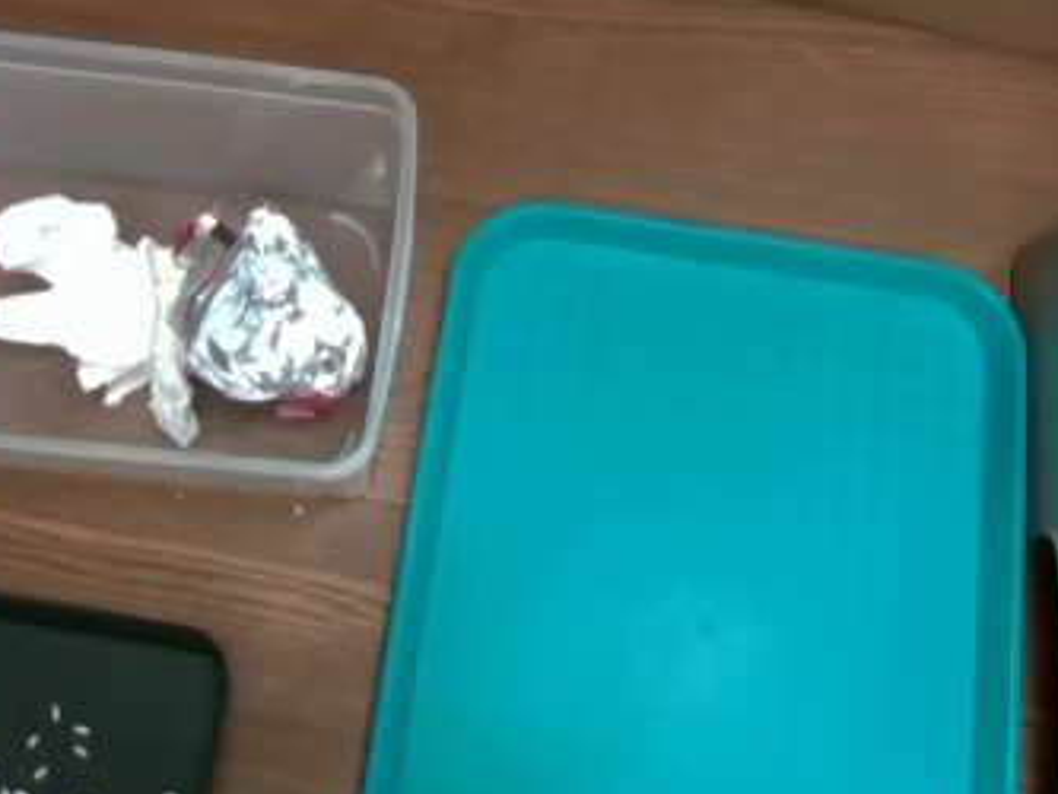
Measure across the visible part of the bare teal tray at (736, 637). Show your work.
Physical size ~ 30.8 cm
Endpoints: (393, 626), (1015, 647)
Size in the image = sqrt((1015 - 393)**2 + (647 - 626)**2) = 622 px
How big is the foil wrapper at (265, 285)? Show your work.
Physical size ~ 9.8 cm
Endpoints: (253, 212), (286, 412)
Size in the image = sqrt((286 - 253)**2 + (412 - 212)**2) = 203 px
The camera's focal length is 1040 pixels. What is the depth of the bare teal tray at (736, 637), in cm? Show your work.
Distance from the camera = focal length * physical size / size in the image = 1040 * 30.8 / 622 = 51.5 cm
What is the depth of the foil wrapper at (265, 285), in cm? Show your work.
Distance from the camera = focal length * physical size / size in the image = 1040 * 9.8 / 203 = 50.2 cm
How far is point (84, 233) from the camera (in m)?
0.487
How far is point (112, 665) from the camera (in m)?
0.485
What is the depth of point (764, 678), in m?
0.507
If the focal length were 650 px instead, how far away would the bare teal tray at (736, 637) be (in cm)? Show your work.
Distance from the camera = focal length * physical size / size in the image = 650 * 30.8 / 622 = 32.2 cm
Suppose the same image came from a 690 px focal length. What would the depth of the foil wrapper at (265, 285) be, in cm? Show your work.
Distance from the camera = focal length * physical size / size in the image = 690 * 9.8 / 203 = 33.3 cm
